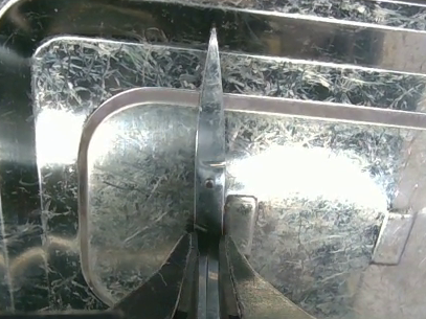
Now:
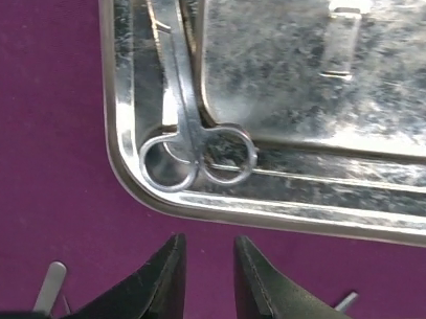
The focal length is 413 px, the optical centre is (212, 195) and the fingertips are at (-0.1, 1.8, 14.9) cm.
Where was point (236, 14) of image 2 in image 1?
[122, 201]
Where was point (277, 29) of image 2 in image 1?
[170, 216]
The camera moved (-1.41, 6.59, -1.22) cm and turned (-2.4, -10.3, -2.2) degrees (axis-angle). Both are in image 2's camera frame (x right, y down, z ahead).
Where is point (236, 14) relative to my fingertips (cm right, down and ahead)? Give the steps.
Match in image 1: (122, 201)
Lens distortion: small
Corrected for the turn = (122, 201) rotated by (2.4, 10.3, 2.2) degrees = (198, 182)
Shift in y = 182 - 14 = 168 px
Pixels from centre = 182 - 195 = -13 px
Depth = (focal length × move down - pixels from centre × move ahead) / shift = (413 × 6.59 - (-13) × (-1.22)) / 168 = (2721.67 - 15.86) / 168 = 2705.81 / 168 = 16.1 cm
Right of the camera = (x - centre x) × depth / focal length = (236 - 212) × 16.1 / 413 = 0.9 cm
Down from the camera = (y - centre y) × depth / focal length = (14 - 195) × 16.1 / 413 = -7.1 cm
Offset = (right, down, depth) - fingertips = (0.9, -7.1, 16.1) - (-0.1, 1.8, 14.9) = (1.0, -8.9, 1.2) cm
Would closing now pinch that exact spot? no
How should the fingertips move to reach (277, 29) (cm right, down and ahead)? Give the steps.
Match in image 1: (170, 216)
Lens distortion: small
Corrected for the turn = (170, 216) rotated by (2.4, 10.3, 2.2) degrees = (244, 198)
Shift in y = 198 - 29 = 169 px
Pixels from centre = 198 - 195 = 3 px
Depth = (focal length × move down - pixels from centre × move ahead) / shift = (413 × 6.59 - 3 × (-1.22)) / 169 = (2721.67 - (-3.66)) / 169 = 2725.33 / 169 = 16.1 cm
Right of the camera = (x - centre x) × depth / focal length = (277 - 212) × 16.1 / 413 = 2.5 cm
Down from the camera = (y - centre y) × depth / focal length = (29 - 195) × 16.1 / 413 = -6.5 cm
Offset = (right, down, depth) - fingertips = (2.5, -6.5, 16.1) - (-0.1, 1.8, 14.9) = (2.6, -8.3, 1.2) cm
Would closing now pinch that exact spot? no
